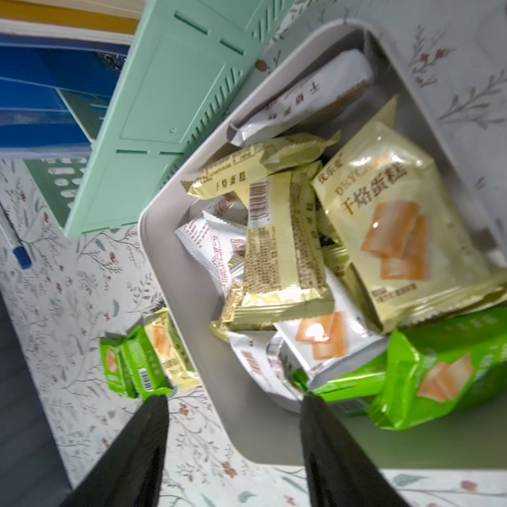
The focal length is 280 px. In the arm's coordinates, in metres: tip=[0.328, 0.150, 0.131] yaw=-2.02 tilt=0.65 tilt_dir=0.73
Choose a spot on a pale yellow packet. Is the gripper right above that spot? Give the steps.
Pale yellow packet: at (284, 152)
Spot straight below the gripper: (321, 317)
Error right in the image ≈ -0.019 m
Error up in the image ≈ 0.082 m
Image right, in the arm's axes = (cos(yaw), sin(yaw)) = (cos(-2.02), sin(-2.02)) = (-0.434, -0.901)
Image up, in the arm's axes = (-sin(yaw), cos(yaw)) = (0.901, -0.434)
Move = error right · image right + error up · image up = -0.019 · (-0.434, -0.901) + 0.082 · (0.901, -0.434) = (0.082, -0.018) m
New position = tip + move = (0.328, 0.150) + (0.082, -0.018) = (0.410, 0.132) m
Length of the move = √(0.082² + (-0.018)²) = 0.084 m
Lined up (within 0.02 m)? 0.084 ≥ 0.02, so no
